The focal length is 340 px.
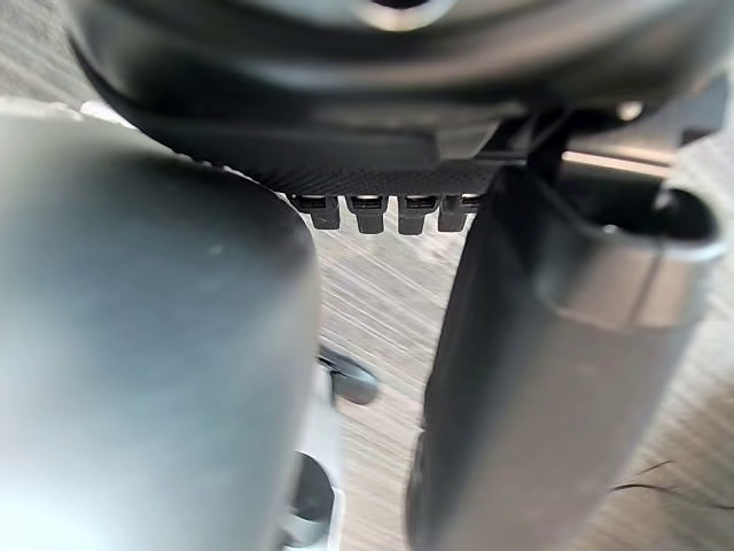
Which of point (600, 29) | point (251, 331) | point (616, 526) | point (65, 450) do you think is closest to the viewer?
point (600, 29)

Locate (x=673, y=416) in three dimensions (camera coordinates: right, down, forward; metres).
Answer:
(0.665, 0.285, 0.792)

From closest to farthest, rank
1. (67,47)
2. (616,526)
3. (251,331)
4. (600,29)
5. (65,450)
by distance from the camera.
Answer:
(600,29), (65,450), (251,331), (67,47), (616,526)

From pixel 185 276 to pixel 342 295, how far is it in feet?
1.767

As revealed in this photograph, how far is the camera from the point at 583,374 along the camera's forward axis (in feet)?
0.150

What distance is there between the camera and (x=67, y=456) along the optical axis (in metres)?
0.060

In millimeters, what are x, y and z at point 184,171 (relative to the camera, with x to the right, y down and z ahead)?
(-48, -29, 81)

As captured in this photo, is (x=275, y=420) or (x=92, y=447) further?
(x=275, y=420)

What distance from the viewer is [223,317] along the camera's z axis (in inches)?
3.20

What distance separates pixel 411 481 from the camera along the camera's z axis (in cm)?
8.5

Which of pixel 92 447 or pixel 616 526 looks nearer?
pixel 92 447

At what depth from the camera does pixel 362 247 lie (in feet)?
1.965

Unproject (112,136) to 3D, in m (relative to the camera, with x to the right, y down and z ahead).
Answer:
(-0.067, -0.038, 0.084)

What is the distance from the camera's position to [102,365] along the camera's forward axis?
0.219 feet

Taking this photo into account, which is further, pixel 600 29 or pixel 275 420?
pixel 275 420

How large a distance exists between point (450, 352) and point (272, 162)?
0.155 ft

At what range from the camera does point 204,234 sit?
0.081 meters

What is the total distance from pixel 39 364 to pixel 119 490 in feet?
0.091

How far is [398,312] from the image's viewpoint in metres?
0.638

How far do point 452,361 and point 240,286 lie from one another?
0.179 ft

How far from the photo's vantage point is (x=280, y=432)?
0.310ft

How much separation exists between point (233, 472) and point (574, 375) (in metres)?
0.078
